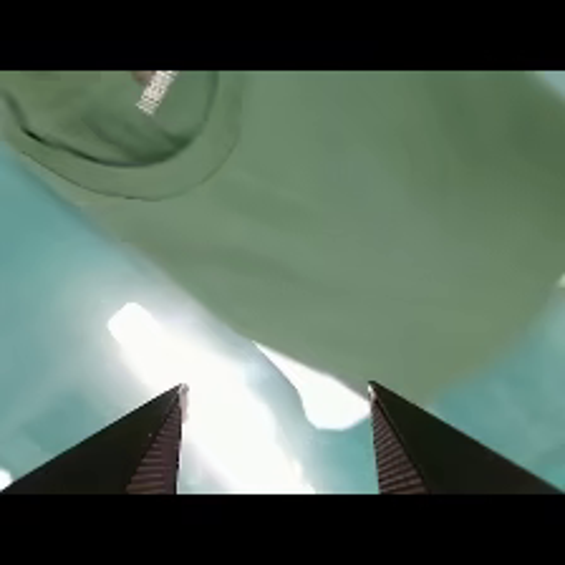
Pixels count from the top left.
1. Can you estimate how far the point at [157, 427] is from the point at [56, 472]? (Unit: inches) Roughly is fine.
1 inch
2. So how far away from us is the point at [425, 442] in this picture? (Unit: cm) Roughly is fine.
13 centimetres
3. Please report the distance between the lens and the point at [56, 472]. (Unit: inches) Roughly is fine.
4 inches
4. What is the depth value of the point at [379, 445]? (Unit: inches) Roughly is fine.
6 inches
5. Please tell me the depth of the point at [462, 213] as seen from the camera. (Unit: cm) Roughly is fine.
38 centimetres
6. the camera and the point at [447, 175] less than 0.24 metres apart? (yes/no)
No
